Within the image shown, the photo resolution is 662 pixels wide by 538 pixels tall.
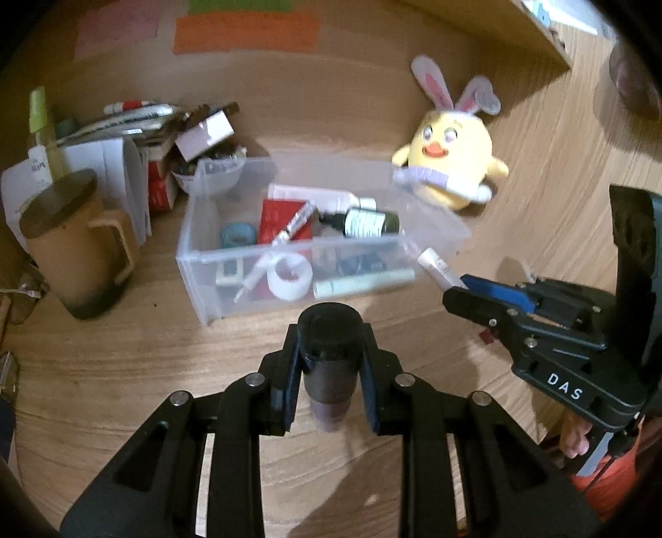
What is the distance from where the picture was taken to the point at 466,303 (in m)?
0.141

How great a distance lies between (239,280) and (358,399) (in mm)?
123

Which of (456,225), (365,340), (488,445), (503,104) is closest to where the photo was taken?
(488,445)

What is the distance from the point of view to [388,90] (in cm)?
35.4

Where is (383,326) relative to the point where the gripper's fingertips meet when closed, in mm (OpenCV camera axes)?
(48, 18, 93)

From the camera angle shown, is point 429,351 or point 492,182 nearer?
point 429,351

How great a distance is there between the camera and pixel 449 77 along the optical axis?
34.6cm

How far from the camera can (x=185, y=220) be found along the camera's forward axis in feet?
0.528

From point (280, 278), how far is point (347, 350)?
0.108m

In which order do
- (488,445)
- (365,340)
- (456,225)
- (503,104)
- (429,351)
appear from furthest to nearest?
(503,104)
(456,225)
(429,351)
(365,340)
(488,445)

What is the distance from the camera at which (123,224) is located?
5.55 inches

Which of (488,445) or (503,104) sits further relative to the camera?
(503,104)

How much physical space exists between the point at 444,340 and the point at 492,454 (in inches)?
7.56

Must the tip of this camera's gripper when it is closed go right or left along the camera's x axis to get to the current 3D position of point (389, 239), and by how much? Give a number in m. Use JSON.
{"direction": "right", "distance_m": 0.045}

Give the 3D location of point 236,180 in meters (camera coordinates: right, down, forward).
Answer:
(-0.110, -0.102, 0.269)

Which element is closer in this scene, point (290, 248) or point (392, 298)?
point (290, 248)

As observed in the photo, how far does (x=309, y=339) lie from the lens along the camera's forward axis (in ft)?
0.293

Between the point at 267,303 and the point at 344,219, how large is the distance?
13.3 centimetres

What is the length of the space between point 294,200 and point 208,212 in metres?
0.101

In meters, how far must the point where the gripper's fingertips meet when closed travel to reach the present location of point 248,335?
0.094

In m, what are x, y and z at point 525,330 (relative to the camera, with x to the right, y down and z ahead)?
(0.099, 0.032, 0.099)

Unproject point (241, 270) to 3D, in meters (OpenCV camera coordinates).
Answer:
(-0.060, 0.002, 0.164)

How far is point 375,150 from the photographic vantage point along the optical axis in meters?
0.437

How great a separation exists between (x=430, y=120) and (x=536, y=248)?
28.0 cm

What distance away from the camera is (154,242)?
0.808ft

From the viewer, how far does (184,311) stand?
7.69 inches

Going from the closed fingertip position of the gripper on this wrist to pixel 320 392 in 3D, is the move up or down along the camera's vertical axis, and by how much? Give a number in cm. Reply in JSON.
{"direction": "down", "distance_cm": 2.1}
